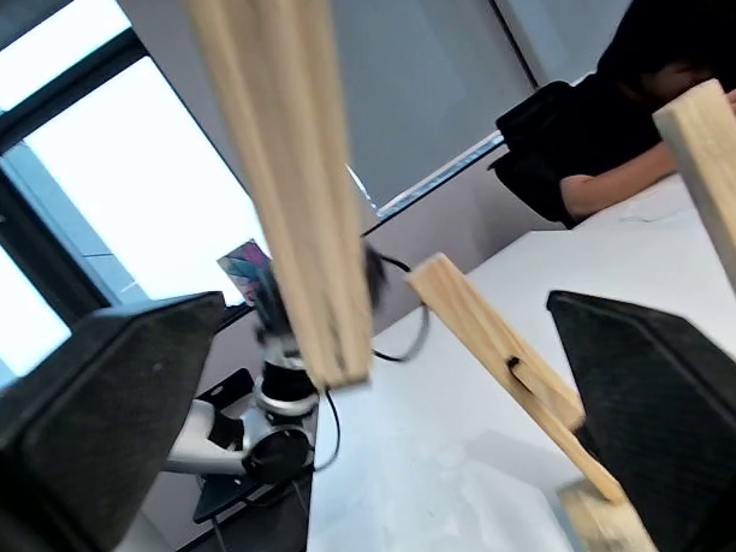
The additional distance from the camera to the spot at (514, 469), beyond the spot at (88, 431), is 29.5 centimetres.
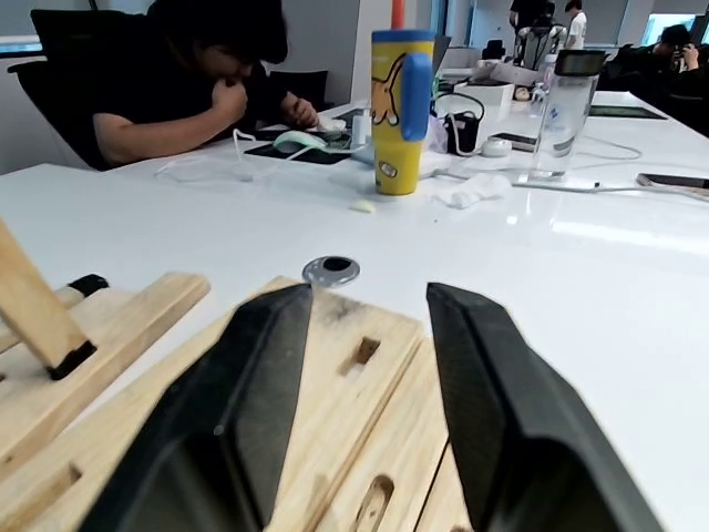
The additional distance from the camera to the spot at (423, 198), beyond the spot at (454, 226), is 8.3 centimetres.
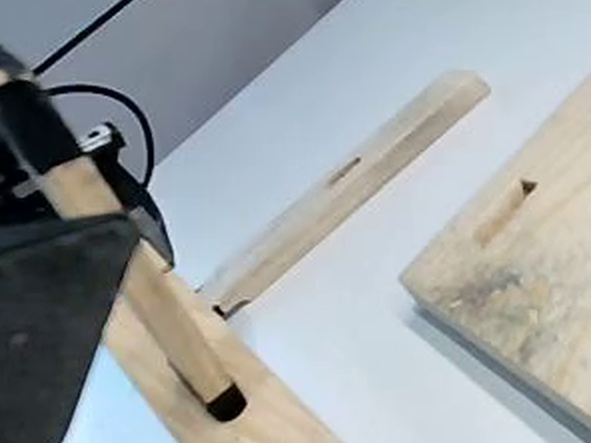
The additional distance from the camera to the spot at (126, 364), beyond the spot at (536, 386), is 7.4 centimetres.
